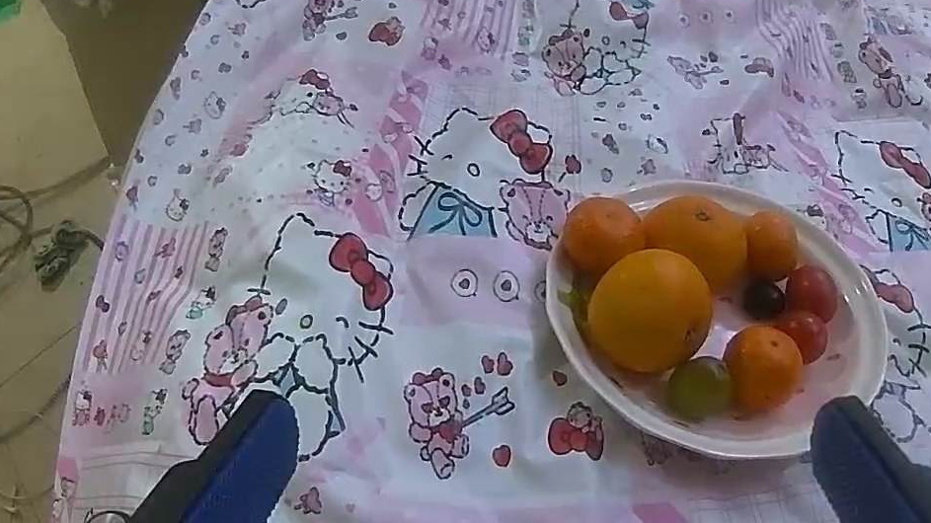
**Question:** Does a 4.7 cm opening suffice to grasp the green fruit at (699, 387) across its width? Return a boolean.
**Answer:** true

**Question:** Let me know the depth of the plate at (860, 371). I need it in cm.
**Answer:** 29.8 cm

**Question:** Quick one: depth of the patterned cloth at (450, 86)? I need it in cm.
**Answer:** 45.8 cm

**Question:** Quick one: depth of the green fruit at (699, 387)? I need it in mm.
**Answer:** 284 mm

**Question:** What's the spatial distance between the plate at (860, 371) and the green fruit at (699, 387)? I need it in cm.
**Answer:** 9.9 cm

